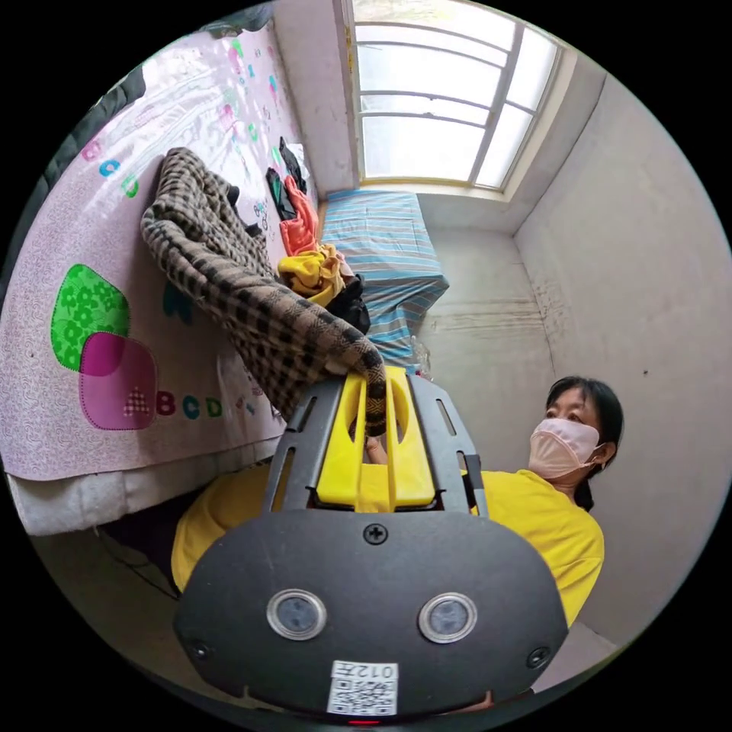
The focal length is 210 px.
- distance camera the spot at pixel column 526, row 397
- It's roughly 187.0 cm from the lens.
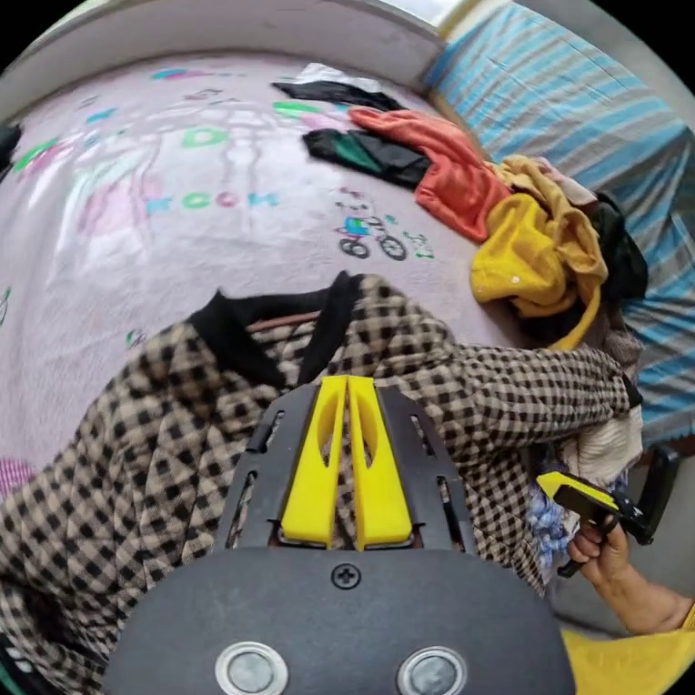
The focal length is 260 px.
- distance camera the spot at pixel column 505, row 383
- It's roughly 26.0 cm from the lens.
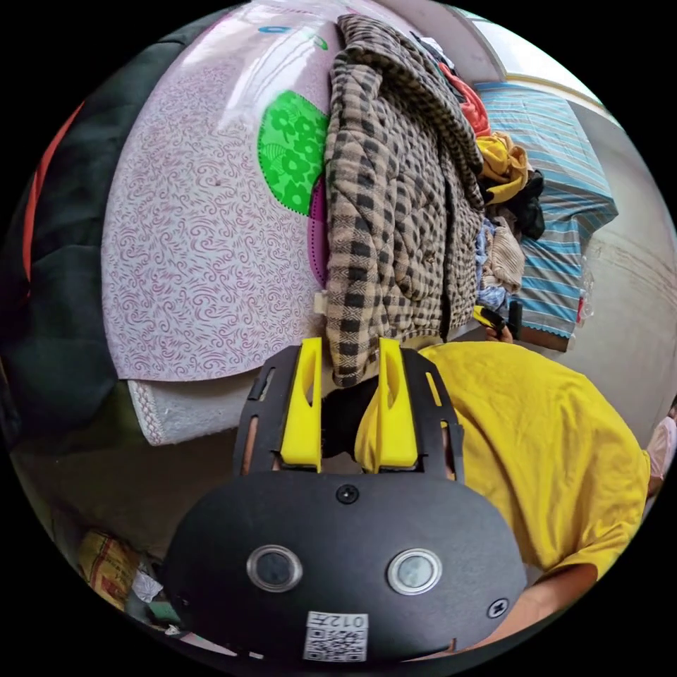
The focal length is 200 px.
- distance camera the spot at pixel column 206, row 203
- It's roughly 6.9 cm from the lens.
